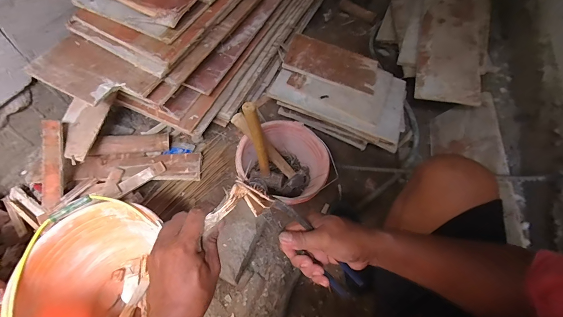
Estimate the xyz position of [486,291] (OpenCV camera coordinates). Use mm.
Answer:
(238, 155, 334)

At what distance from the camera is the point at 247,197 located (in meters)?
0.323

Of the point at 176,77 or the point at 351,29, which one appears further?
the point at 351,29

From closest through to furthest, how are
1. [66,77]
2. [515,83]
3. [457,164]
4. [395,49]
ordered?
[457,164] < [66,77] < [515,83] < [395,49]

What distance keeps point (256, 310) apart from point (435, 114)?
3.052ft

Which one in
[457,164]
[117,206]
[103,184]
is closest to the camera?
[457,164]

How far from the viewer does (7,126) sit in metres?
0.777

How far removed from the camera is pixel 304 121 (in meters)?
0.946

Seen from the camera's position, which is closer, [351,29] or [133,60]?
[133,60]

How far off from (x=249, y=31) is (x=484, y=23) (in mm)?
877

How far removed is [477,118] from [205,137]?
3.011 ft

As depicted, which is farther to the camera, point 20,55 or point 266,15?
point 266,15

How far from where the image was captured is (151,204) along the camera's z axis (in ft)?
2.632

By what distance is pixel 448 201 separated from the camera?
1.479ft

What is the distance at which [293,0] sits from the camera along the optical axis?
3.911ft

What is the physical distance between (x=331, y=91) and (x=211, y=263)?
71.8 centimetres

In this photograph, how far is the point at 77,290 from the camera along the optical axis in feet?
2.142

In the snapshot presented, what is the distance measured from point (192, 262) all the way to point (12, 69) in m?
0.810

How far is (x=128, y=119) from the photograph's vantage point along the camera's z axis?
100.1cm

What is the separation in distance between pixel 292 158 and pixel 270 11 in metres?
0.548

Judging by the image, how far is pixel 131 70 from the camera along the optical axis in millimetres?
717

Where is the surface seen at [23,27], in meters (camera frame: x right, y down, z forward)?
(-0.642, -0.327, 0.715)

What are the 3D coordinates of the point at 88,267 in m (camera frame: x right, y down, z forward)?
(-0.447, 0.252, 0.666)
